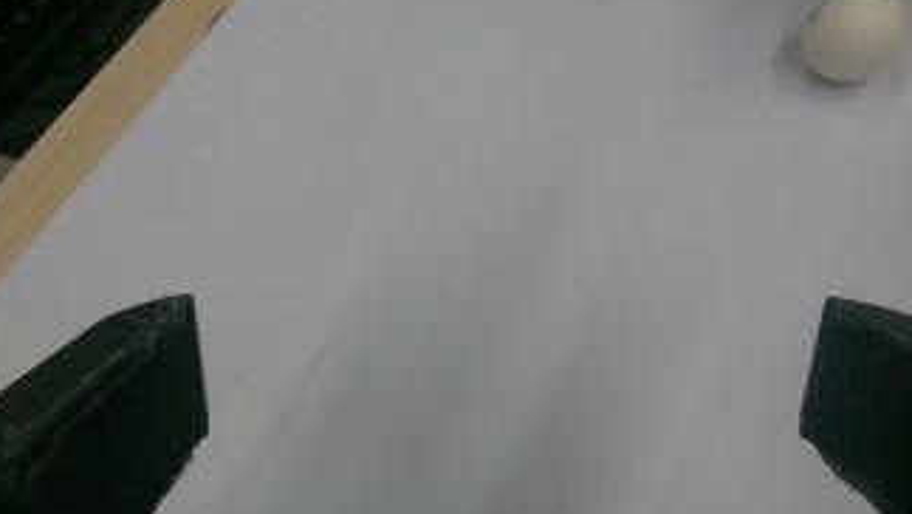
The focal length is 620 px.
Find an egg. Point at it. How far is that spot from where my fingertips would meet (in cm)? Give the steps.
Where the fingertips would meet: at (501, 317), depth ≈ 11.4 cm
Egg: at (856, 32), depth ≈ 25.9 cm
Ahead = object depth − fingertip depth = 25.9 − 11.4 = 14.5 cm
Right of the fingertips ≈ 16.4 cm
Down from the fingertips ≈ -11.2 cm
Total distance = √(ahead² + right² + down²) = √(14.5² + 16.4² + (-11.2)²) = 24.6 cm
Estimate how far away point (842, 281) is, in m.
0.246
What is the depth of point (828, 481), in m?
0.215
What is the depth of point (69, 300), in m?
0.333
